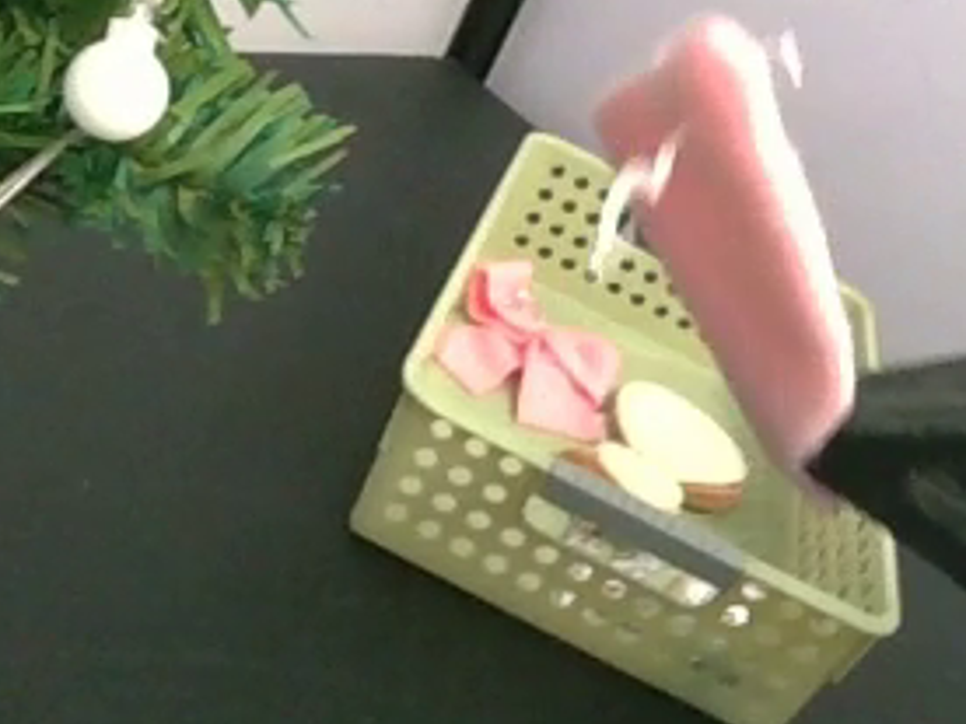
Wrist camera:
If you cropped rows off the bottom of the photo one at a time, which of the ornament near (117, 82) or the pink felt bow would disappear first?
The pink felt bow
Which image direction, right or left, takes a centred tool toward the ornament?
Left
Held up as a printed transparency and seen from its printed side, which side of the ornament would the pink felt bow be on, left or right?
Right
